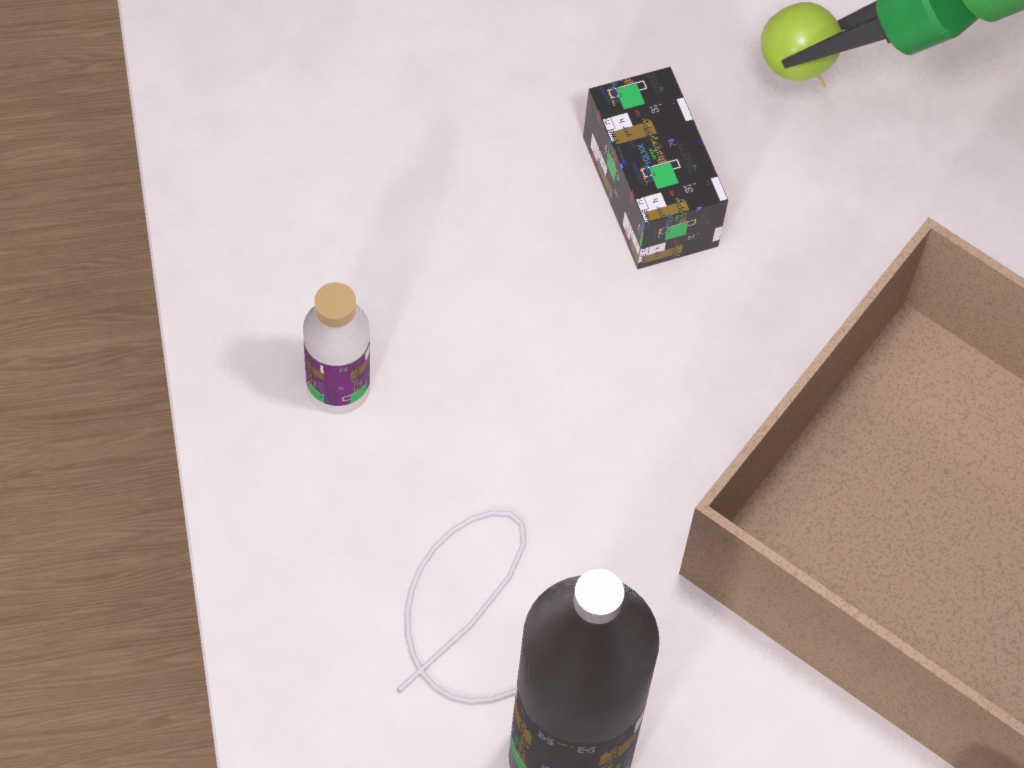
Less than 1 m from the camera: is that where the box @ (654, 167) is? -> No
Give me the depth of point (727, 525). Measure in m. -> 1.94
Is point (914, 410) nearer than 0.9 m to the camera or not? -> No
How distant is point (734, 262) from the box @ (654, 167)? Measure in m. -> 0.11
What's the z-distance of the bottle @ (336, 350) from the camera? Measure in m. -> 2.01
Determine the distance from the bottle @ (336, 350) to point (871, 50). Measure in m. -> 0.55
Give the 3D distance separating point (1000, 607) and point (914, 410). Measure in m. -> 0.17
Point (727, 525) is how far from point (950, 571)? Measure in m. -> 0.21
